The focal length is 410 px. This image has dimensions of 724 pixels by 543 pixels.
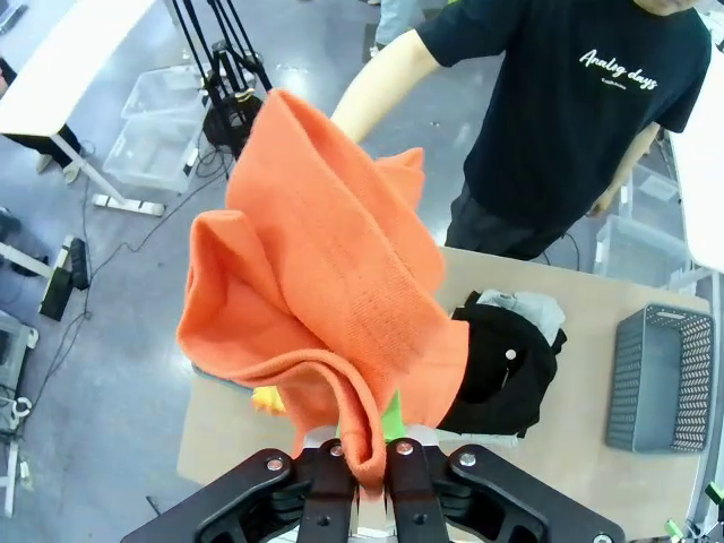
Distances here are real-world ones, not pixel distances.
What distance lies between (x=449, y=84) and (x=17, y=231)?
9.268 ft

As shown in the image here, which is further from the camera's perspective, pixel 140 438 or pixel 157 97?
pixel 157 97

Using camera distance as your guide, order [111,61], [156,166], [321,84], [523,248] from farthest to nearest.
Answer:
1. [111,61]
2. [321,84]
3. [156,166]
4. [523,248]

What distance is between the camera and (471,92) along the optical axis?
81.04 inches

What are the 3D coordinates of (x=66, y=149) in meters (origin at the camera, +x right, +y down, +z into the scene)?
(-1.243, -0.523, 1.358)

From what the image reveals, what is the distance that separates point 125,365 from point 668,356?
2065 millimetres

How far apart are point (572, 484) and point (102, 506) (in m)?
1.991

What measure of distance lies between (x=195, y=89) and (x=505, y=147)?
77.81 inches

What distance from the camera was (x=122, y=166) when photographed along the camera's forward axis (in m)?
1.910

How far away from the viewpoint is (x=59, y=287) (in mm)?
1764

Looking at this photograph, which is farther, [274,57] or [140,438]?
[274,57]

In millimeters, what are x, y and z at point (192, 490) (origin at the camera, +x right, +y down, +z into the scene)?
(-728, 945, 1504)

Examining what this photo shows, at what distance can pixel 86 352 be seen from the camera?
1.706m

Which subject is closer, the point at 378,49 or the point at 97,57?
the point at 97,57

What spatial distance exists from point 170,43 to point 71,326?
1.998 metres

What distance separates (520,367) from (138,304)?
1737 mm

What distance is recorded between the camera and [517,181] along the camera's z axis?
0.802m

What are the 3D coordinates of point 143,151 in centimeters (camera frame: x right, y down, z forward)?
(-120.5, -68.1, 198.5)

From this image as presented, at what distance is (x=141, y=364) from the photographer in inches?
66.13

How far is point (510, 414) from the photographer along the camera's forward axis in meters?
0.617

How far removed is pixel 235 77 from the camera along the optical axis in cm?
125.6

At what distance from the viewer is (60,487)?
4.895 ft

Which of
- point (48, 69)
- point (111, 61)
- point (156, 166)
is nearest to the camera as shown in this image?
point (48, 69)
